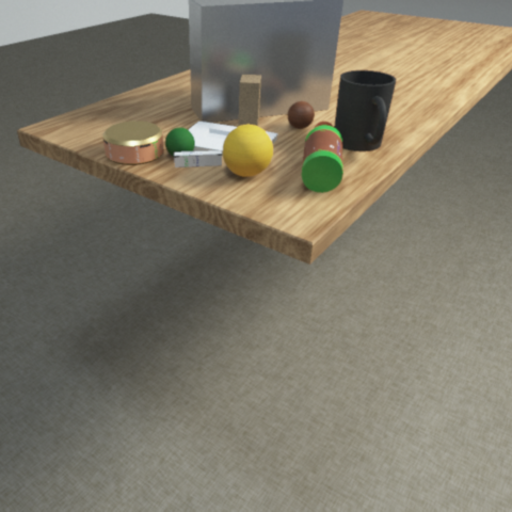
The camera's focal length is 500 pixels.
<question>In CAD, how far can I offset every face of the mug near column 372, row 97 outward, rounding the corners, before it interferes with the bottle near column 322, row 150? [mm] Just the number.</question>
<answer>11</answer>
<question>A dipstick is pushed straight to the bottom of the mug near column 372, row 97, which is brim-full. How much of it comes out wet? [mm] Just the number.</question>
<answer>89</answer>
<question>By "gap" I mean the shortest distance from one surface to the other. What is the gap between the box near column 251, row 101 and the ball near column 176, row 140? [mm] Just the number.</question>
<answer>112</answer>
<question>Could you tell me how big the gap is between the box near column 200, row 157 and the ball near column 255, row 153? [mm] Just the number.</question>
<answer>11</answer>
